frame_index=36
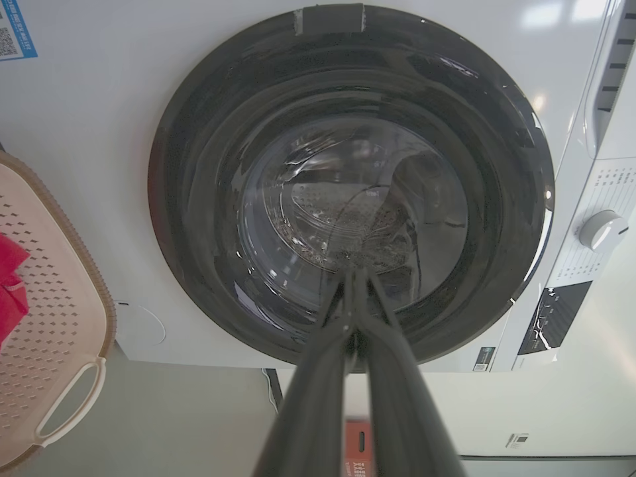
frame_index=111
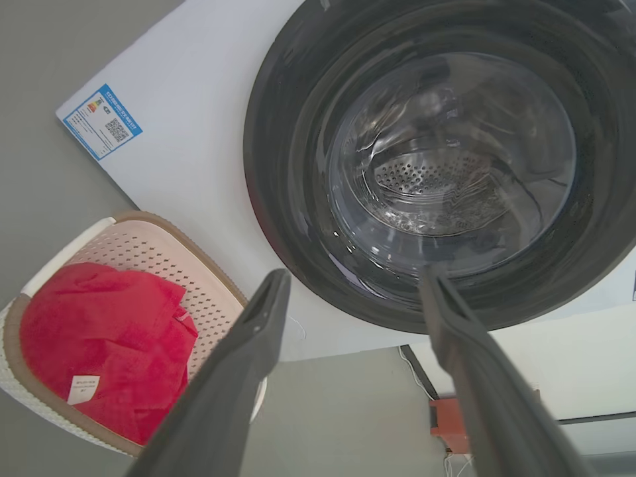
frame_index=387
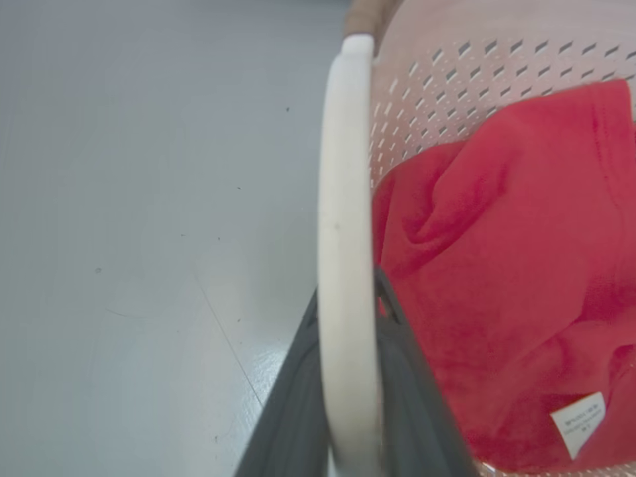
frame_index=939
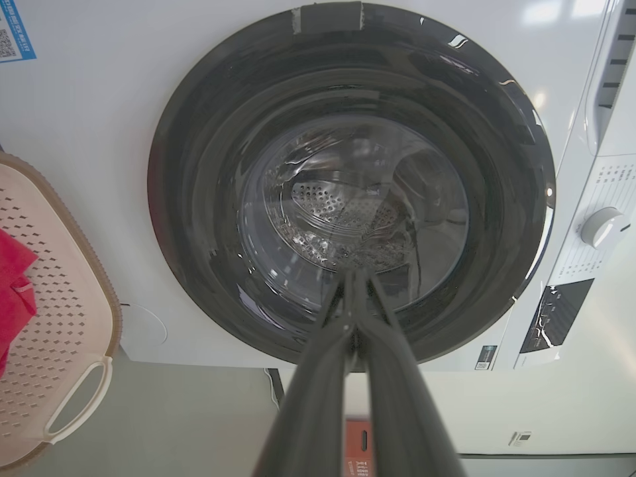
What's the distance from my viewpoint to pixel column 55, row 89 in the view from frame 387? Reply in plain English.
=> It's roughly 28.7 cm from the lens.
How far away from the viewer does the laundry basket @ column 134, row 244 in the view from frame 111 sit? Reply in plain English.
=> 48.3 cm.
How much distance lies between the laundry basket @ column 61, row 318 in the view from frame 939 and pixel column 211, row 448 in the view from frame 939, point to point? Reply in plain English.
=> approx 77.9 cm
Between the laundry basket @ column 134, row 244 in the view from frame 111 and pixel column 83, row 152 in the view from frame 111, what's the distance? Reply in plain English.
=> Looks like 20.3 cm.
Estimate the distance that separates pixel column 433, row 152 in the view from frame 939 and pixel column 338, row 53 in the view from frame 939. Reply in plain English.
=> Roughly 14.8 cm in a straight line.
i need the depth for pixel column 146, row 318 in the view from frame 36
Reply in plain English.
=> 61.0 cm, roughly.
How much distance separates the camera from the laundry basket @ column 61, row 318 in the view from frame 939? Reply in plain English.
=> I'd estimate 48.8 cm.
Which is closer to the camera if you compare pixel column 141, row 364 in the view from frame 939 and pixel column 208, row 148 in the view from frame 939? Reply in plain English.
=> Pixel column 208, row 148 in the view from frame 939 is closer.
